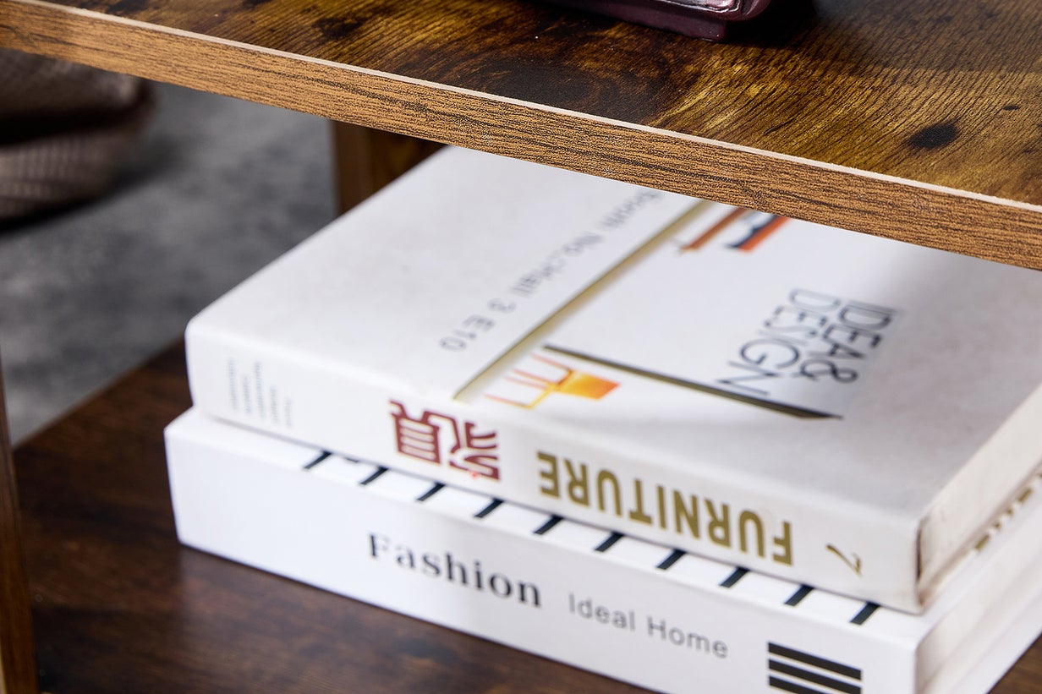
The white book seen at (651,368) has a depth from the camera of 103cm.
In camera coordinates, the book spine seen at (554,471) has a depth of 99cm.
